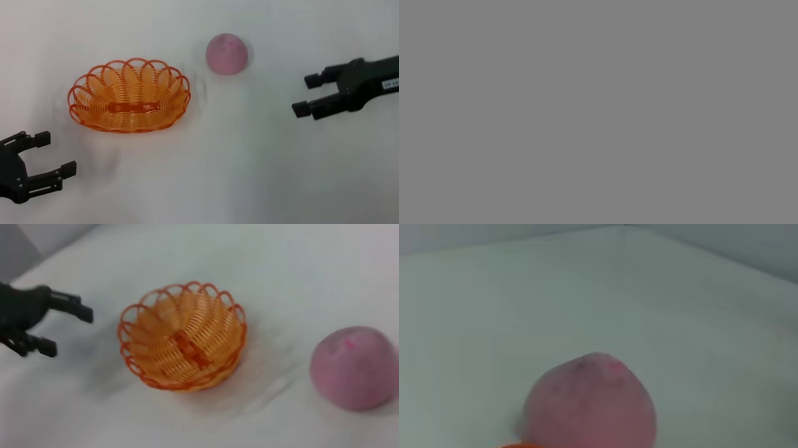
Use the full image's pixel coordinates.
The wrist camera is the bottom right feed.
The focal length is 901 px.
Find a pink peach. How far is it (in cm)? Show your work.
Pixel: (590, 413)
Edge pixels: (527, 398), (655, 412)
Apparent size = sqrt((655 - 527)**2 + (412 - 398)**2) = 129 px
True size ~ 6.1 cm
Distance = focal length * true size / apparent size = 901 * 6.1 / 129 = 42.6 cm
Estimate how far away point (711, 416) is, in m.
0.526
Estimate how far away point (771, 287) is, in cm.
82.0
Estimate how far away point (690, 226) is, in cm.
87.8
